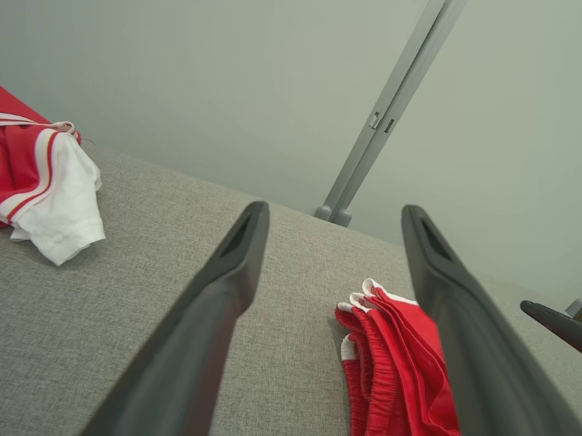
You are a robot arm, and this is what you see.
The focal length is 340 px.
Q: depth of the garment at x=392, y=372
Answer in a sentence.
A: It's 22.1 cm away.
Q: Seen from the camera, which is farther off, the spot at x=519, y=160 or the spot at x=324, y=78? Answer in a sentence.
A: The spot at x=519, y=160 is the more distant one.
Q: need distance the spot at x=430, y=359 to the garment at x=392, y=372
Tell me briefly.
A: Around 2.8 cm.
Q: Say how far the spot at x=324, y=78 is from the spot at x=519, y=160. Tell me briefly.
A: Approximately 53.8 cm.
